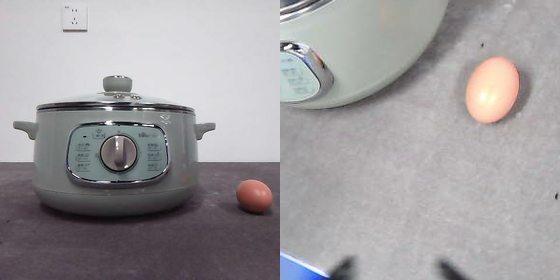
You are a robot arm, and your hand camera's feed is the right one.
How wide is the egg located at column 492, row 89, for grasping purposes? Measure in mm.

44 millimeters

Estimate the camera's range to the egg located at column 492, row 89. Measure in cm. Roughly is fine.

36 centimeters

